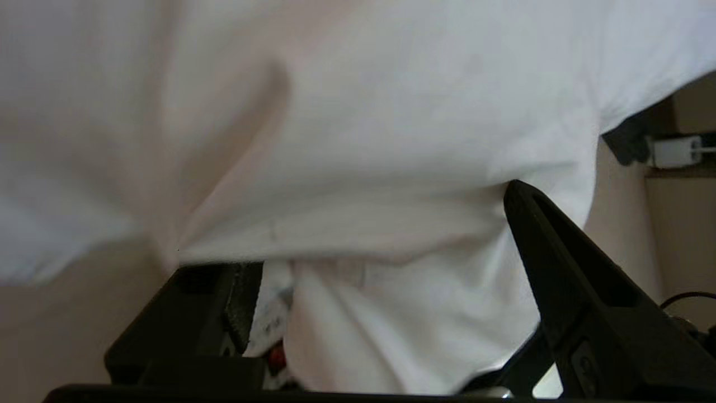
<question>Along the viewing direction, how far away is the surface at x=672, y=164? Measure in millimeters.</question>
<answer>about 1241 millimeters</answer>
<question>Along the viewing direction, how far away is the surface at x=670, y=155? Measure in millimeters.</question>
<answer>about 1241 millimeters</answer>
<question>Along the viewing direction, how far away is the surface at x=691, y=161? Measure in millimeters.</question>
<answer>about 1200 millimeters</answer>
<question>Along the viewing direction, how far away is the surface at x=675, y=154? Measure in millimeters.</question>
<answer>about 1230 millimeters</answer>
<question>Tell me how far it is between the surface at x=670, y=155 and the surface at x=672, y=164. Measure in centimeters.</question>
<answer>about 3.4 centimeters</answer>
